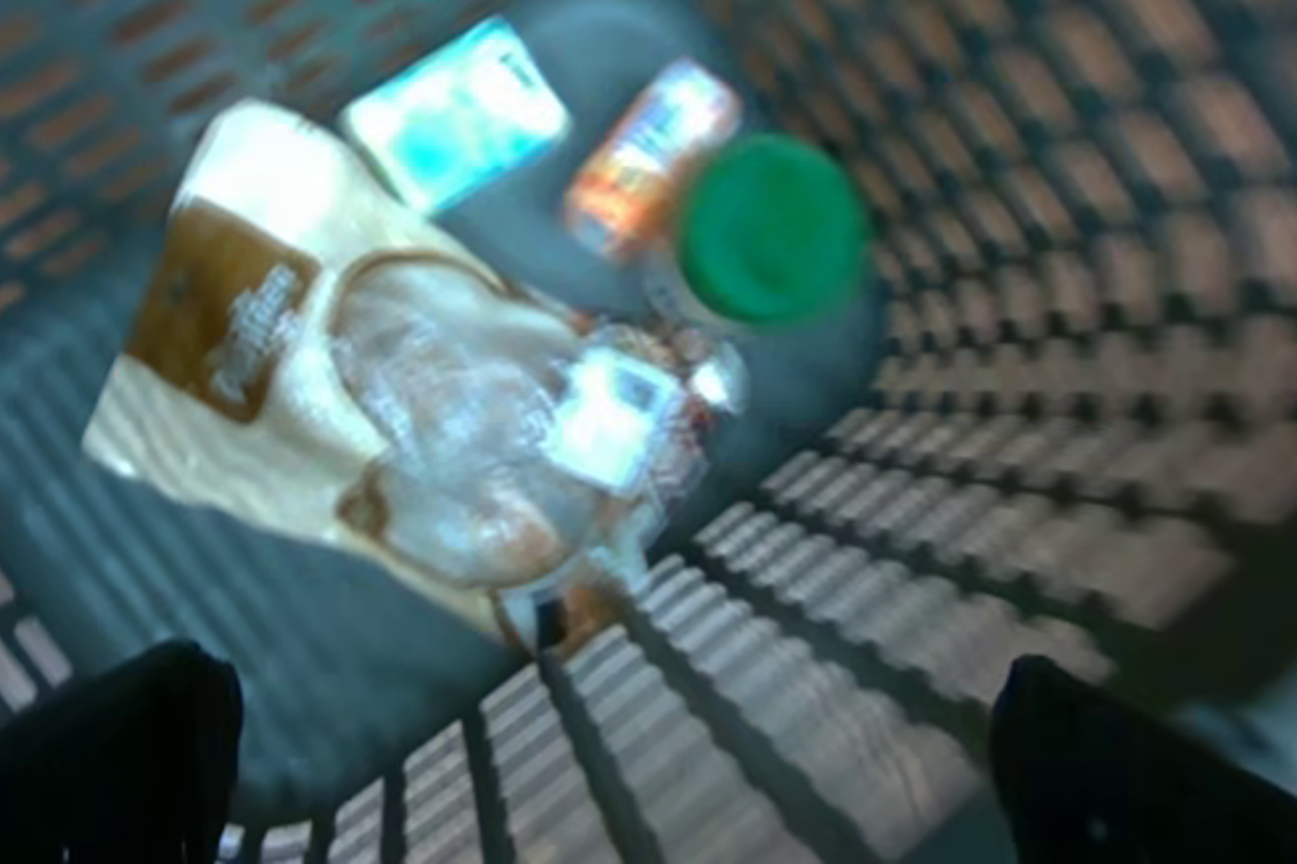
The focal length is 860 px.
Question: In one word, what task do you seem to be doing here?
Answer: Picking

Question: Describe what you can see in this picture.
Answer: A blurry view into a dark slatted basket holding a cream and brown bag with a clear window, a teal and white packet, an orange and white item, a container with a green lid and a clear-wrapped item with a white label.

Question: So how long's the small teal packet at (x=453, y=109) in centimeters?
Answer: 8 centimeters

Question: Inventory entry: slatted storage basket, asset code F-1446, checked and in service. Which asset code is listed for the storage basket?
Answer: Asset code F-1446

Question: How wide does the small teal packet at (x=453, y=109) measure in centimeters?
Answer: 5 centimeters

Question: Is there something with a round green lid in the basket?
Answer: Yes, there is.

